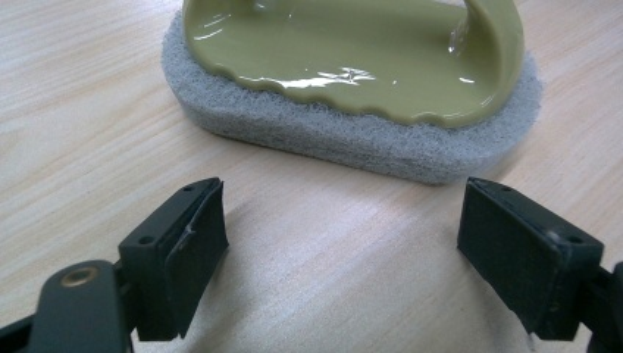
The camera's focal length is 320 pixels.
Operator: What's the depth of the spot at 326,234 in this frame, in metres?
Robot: It's about 0.11 metres away.
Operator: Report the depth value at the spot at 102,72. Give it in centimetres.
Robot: It's 14 centimetres away.
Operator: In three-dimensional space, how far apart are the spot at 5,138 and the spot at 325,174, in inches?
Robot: The distance is about 5 inches.
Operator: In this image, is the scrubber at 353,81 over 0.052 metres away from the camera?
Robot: Yep
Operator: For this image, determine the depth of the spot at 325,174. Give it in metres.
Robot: About 0.12 metres from the camera.
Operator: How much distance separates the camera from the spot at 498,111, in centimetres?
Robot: About 10 centimetres.
